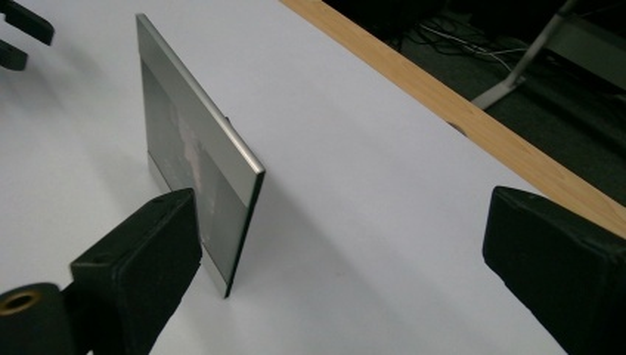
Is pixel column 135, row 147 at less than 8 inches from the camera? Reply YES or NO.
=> NO
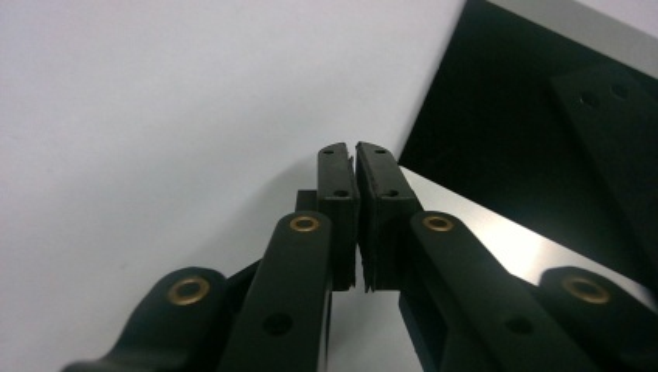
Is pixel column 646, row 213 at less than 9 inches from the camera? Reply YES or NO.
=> YES
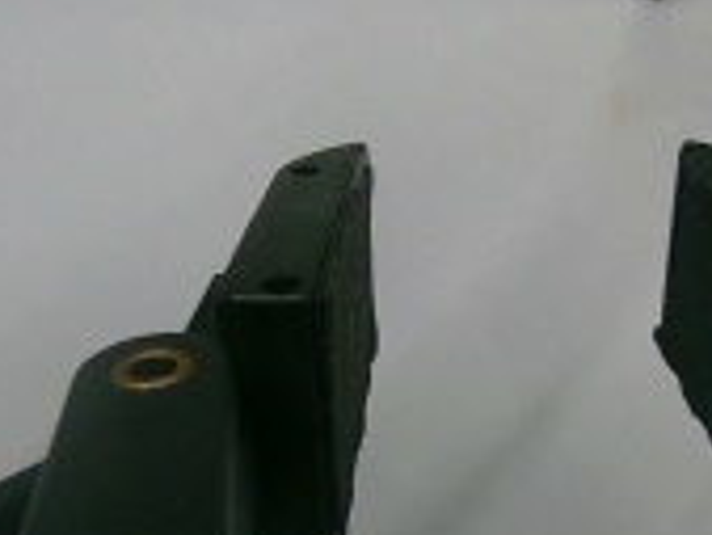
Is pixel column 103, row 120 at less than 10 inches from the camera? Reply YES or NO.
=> YES
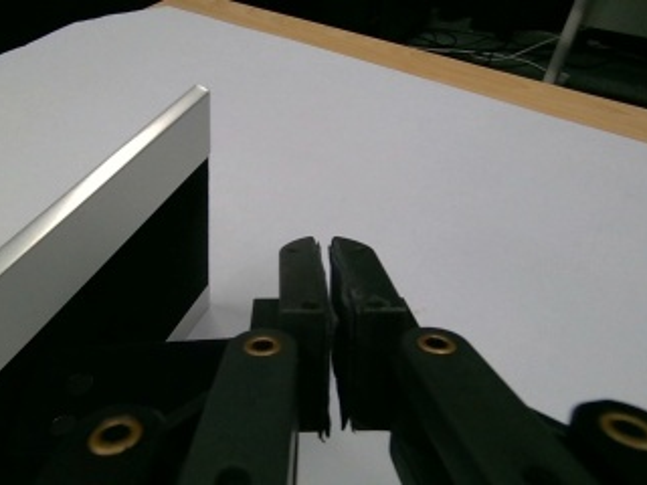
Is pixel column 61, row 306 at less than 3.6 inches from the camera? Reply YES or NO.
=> NO
